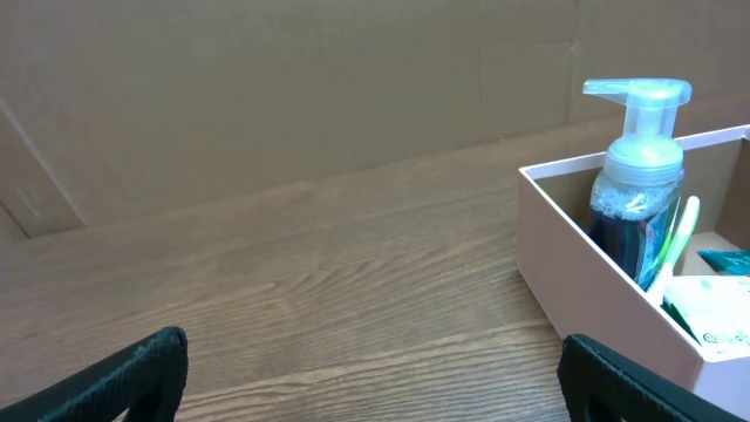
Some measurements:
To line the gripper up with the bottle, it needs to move 0.17 m right.
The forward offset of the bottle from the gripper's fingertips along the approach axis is 0.15 m.
